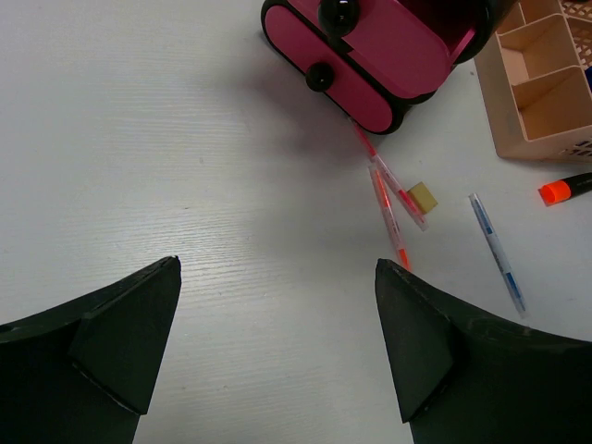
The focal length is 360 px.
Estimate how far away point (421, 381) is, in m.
0.097
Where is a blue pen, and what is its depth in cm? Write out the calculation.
Location: (497, 254)
Opposite edges: (473, 194), (525, 314)
Apparent size = sqrt((525 - 473)**2 + (314 - 194)**2) = 131 px
Real size ~ 14.9 cm
Distance = focal length * real size / apparent size = 360 * 14.9 / 131 = 40.9 cm
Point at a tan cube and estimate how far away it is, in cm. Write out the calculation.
Location: (424, 196)
Opposite edges: (414, 185), (431, 209)
Apparent size = sqrt((431 - 414)**2 + (209 - 185)**2) = 29 px
Real size ~ 3.3 cm
Distance = focal length * real size / apparent size = 360 * 3.3 / 29 = 41.0 cm
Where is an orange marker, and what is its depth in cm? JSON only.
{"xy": [562, 190], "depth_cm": 46.9}
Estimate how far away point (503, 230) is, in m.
0.441
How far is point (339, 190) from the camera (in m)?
0.392
